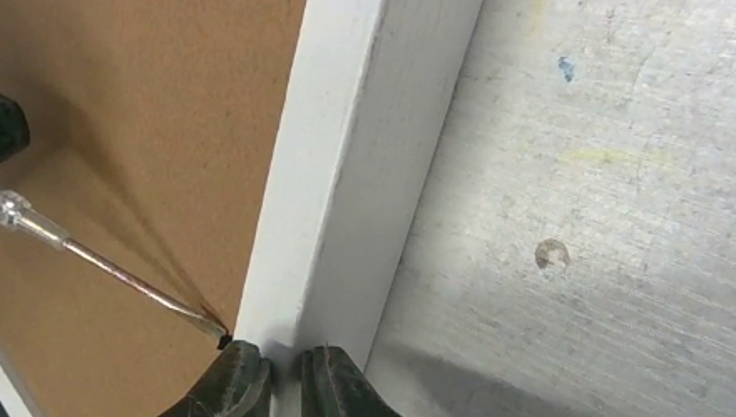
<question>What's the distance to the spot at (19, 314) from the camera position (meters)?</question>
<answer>0.269 m</answer>
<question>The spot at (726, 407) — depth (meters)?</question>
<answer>0.111 m</answer>
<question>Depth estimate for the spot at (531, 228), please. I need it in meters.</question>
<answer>0.132 m</answer>
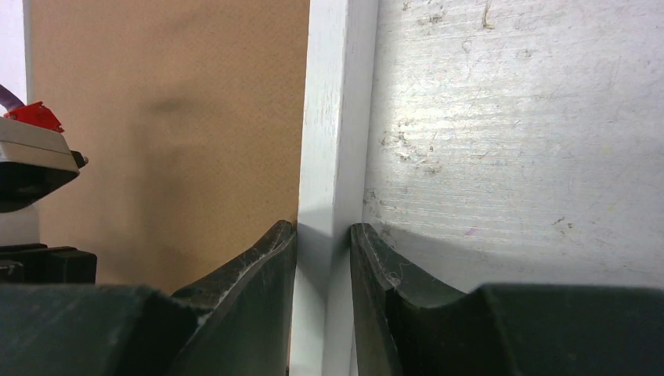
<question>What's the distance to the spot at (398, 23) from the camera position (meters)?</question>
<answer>0.141 m</answer>
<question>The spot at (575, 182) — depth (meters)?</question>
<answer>0.111 m</answer>
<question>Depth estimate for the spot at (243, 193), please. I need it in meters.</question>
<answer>0.175 m</answer>
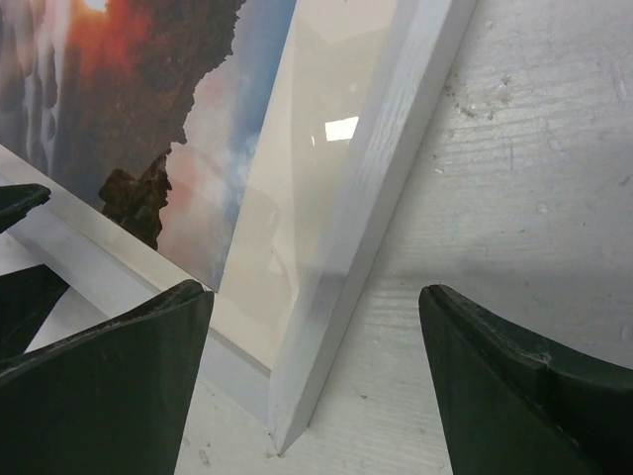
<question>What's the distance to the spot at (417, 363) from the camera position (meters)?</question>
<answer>0.185 m</answer>
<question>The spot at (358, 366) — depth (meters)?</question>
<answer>0.200 m</answer>
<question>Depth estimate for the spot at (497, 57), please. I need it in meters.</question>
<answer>0.150 m</answer>
